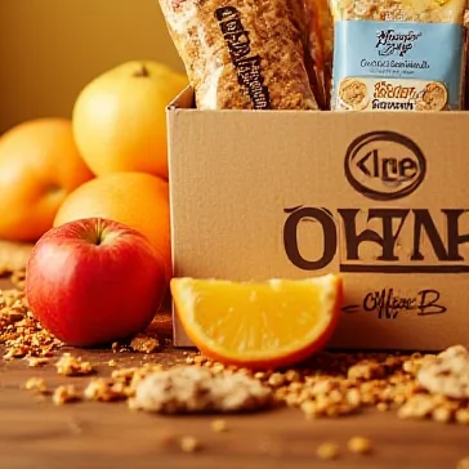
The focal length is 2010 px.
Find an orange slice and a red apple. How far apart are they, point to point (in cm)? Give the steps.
Orange slice: at (258, 317), depth ≈ 103.3 cm
Red apple: at (94, 281), depth ≈ 105.8 cm
Gap in the image plane ≈ 8.9 cm
Depth gap = 105.8 - 103.3 = 2.5 cm
Distance = √(gap in the image plane² + depth gap²) = √(8.9² + 2.5²) = 9.2 cm
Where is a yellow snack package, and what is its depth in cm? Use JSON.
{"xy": [400, 30], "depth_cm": 108.4}
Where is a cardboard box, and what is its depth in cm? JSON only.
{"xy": [446, 214], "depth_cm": 104.8}
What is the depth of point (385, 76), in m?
1.07
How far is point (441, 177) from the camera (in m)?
1.05
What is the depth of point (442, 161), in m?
1.04
